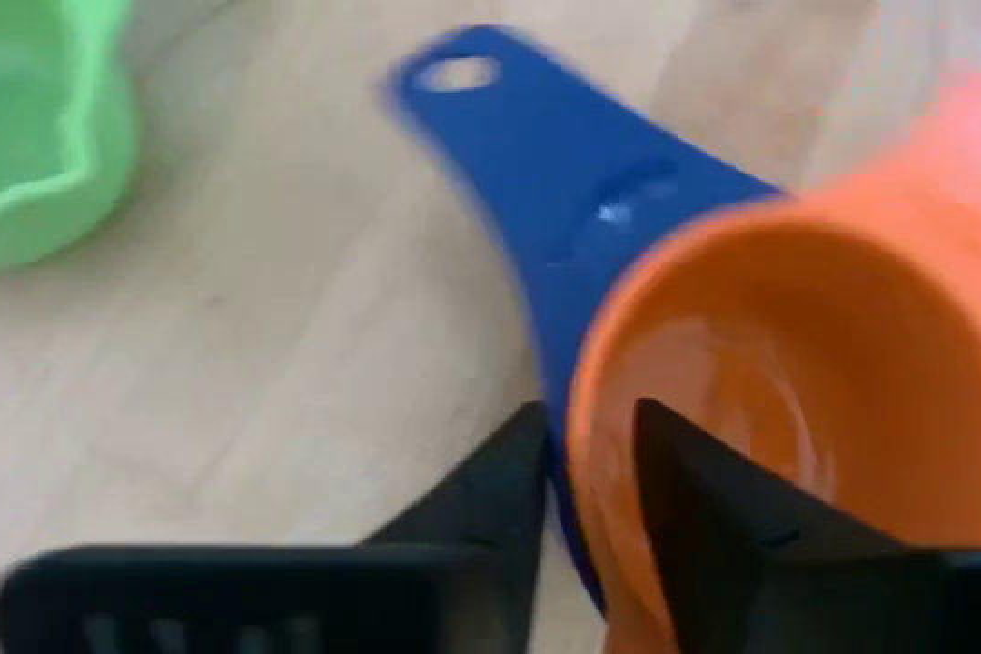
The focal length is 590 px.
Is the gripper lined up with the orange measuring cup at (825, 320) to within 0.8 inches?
nope
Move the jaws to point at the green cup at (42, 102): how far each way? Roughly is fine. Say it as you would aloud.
five inches left and two inches up
